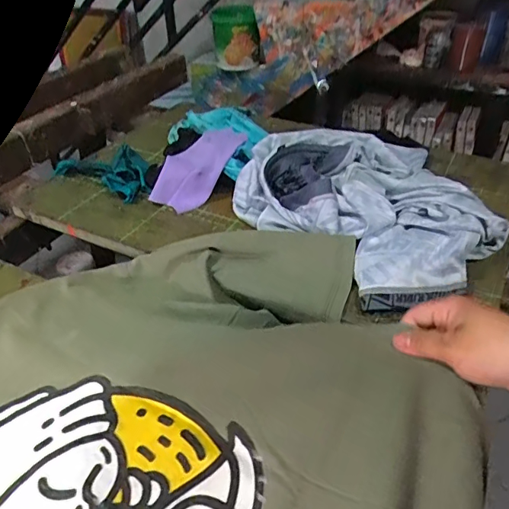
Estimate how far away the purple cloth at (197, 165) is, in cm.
63.3
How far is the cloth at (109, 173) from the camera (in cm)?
66.5
